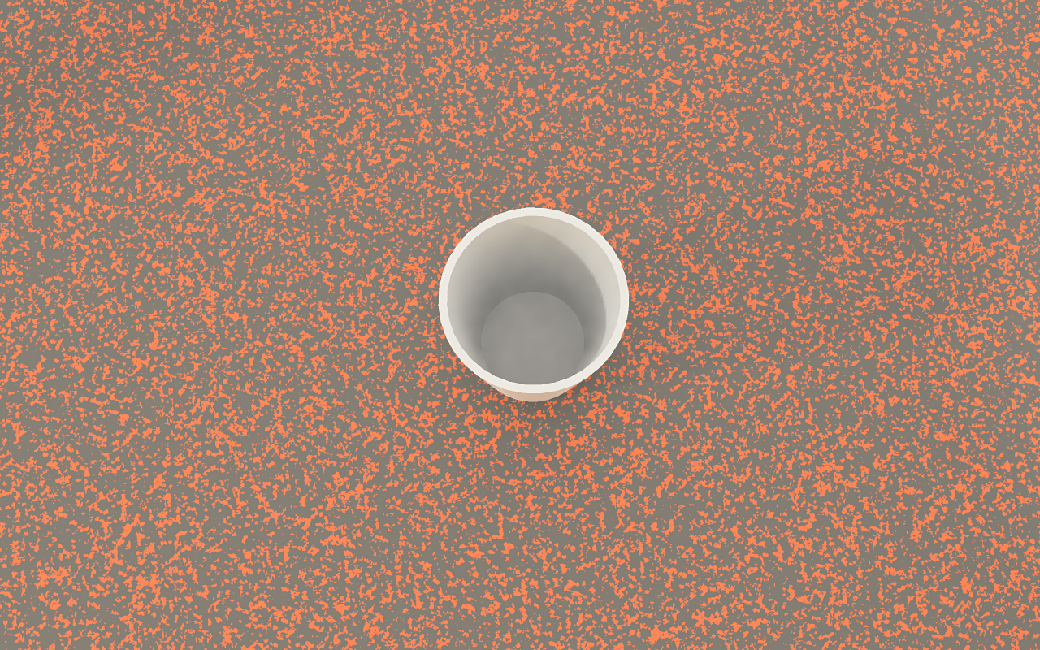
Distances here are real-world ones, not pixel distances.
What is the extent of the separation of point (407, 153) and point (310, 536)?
0.527ft

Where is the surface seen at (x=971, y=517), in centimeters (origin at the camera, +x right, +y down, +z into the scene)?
(17.7, 7.6, 65.1)

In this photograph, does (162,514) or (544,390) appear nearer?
(544,390)

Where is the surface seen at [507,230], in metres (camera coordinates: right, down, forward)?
(-0.005, -0.034, 0.601)

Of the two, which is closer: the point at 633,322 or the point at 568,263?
the point at 568,263

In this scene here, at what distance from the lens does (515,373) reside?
65.9 centimetres

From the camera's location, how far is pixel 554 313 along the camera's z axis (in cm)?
66.4

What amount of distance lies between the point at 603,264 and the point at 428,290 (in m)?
0.098

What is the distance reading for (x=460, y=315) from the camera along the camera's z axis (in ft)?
2.012

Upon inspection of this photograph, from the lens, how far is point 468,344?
2.035 feet

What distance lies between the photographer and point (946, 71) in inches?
27.11

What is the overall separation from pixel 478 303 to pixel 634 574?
121 mm

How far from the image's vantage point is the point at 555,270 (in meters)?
0.640

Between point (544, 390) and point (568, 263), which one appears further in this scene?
point (568, 263)

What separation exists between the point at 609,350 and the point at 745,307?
10.5cm

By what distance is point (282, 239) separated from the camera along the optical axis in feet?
2.213

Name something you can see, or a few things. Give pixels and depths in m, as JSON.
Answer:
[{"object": "cup", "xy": [533, 302], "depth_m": 0.665}]

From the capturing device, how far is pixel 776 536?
64.9 centimetres
